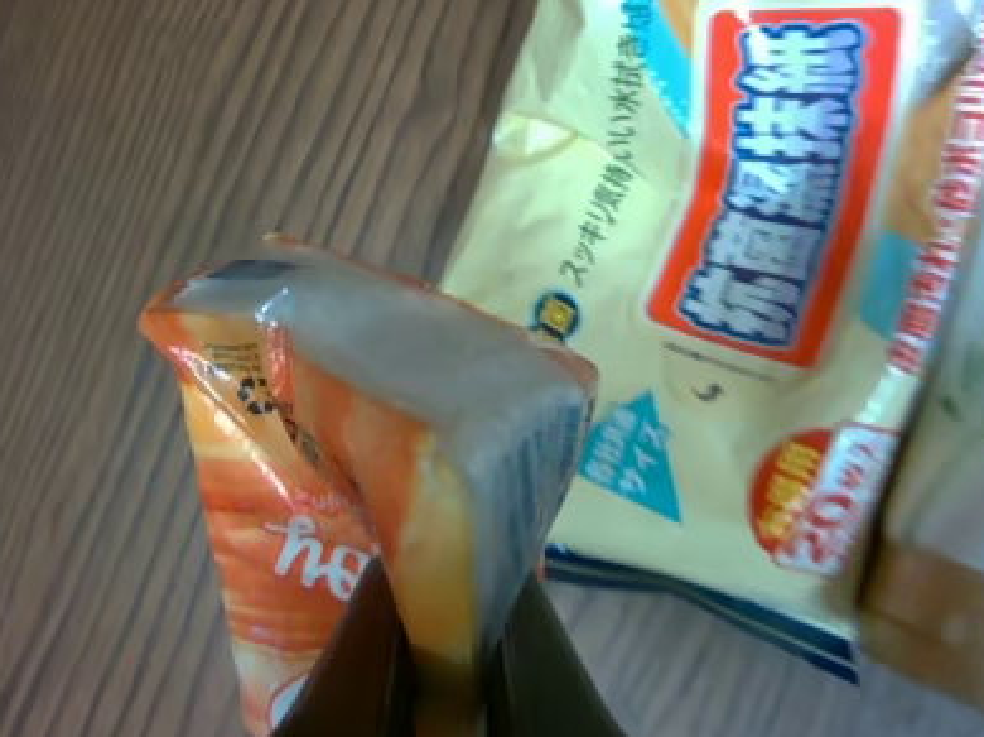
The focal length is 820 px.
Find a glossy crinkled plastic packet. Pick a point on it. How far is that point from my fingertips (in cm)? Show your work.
Where the fingertips would meet: pixel (447, 607), depth ≈ 9.5 cm
Glossy crinkled plastic packet: pixel (717, 223), depth ≈ 20.9 cm
Ahead = object depth − fingertip depth = 20.9 − 9.5 = 11.4 cm
Right of the fingertips ≈ 6.9 cm
Down from the fingertips ≈ -5.6 cm
Distance = √(ahead² + right² + down²) = √(11.4² + 6.9² + (-5.6)²) = 14.5 cm
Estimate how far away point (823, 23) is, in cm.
18.7
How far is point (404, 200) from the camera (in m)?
0.24
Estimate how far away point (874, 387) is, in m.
0.18
